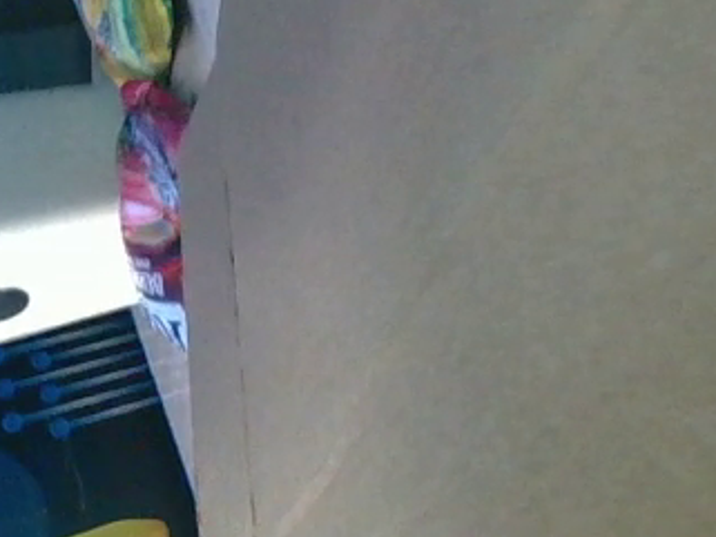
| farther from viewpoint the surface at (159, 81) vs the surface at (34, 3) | The surface at (34, 3). |
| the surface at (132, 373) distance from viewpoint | 86.3 cm. |
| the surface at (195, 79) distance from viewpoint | 43.7 cm. |
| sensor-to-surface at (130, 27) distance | 41.6 cm. |
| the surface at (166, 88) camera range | 48.2 cm. |
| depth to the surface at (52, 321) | 56.3 cm. |
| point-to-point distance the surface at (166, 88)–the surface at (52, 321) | 18.2 cm. |
